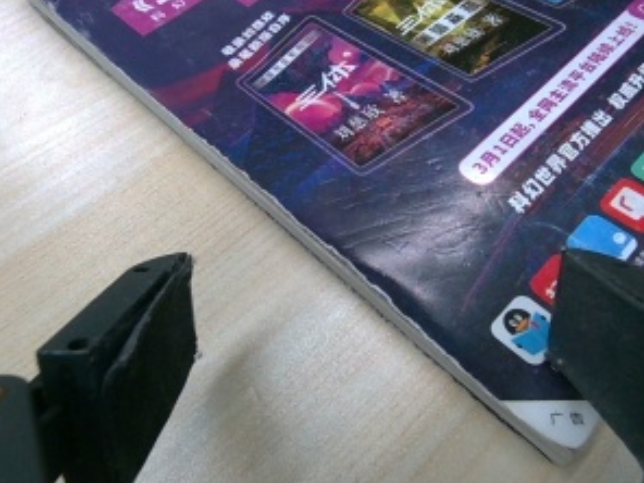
Measured from the camera, the spot at column 81, row 416 is 6.2 centimeters away.
In the depth comparison of the spot at column 486, row 342 and the spot at column 79, row 457, the closer one is the spot at column 79, row 457.
Along the camera's viewing axis, the spot at column 283, row 370 is 11.1 centimeters out.
